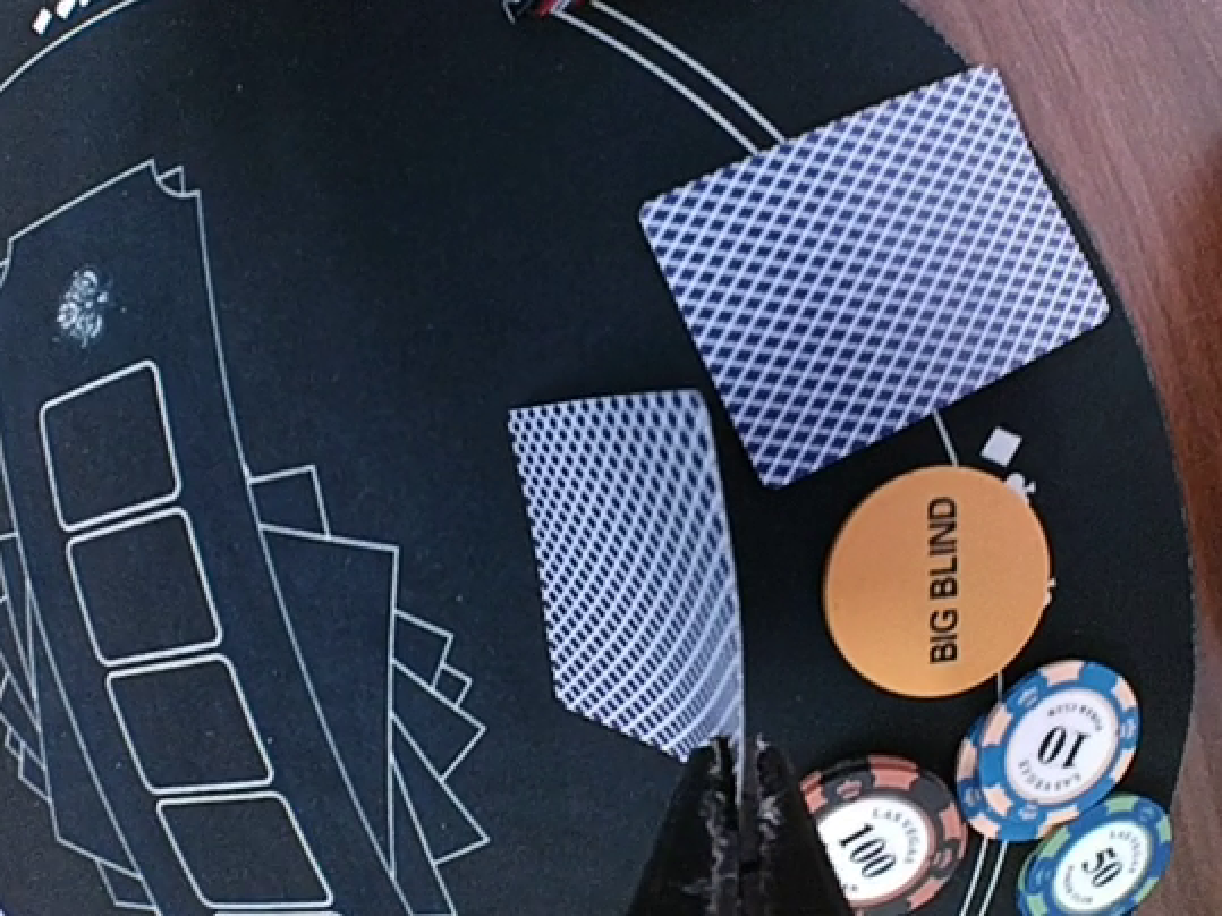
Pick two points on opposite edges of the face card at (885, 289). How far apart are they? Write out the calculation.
Actual size ≈ 6.1 cm
Edge pixels: (811, 134), (941, 406)
Apparent size = sqrt((941 - 811)^2 + (406 - 134)^2) = 301 px
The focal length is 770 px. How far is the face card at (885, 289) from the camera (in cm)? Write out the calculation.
Distance = focal length * actual size / apparent size = 770 * 6.1 / 301 = 15.6 cm
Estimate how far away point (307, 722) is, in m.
0.143
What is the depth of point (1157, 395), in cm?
15.6
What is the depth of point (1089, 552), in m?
0.153
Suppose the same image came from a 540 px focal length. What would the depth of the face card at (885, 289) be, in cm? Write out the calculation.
Distance = focal length * actual size / apparent size = 540 * 6.1 / 301 = 10.9 cm
